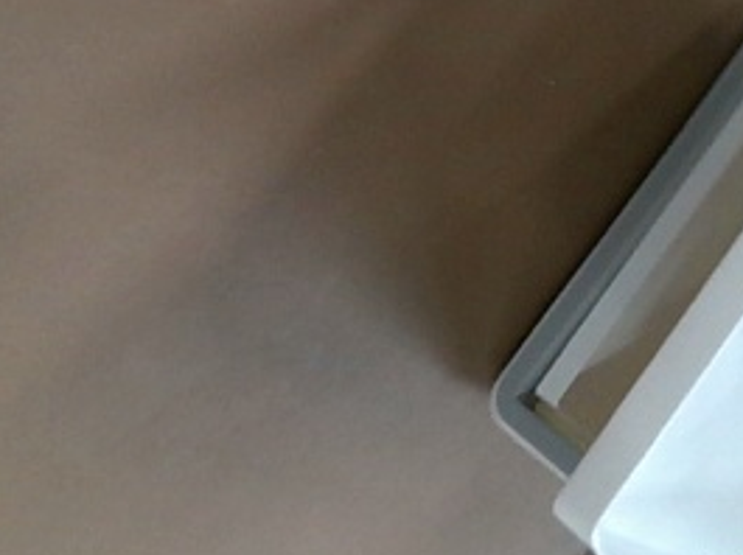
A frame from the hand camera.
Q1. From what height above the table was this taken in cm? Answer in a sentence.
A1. It's 23.2 cm up.

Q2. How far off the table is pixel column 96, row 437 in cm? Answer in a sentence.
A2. It's 0.0 cm up.

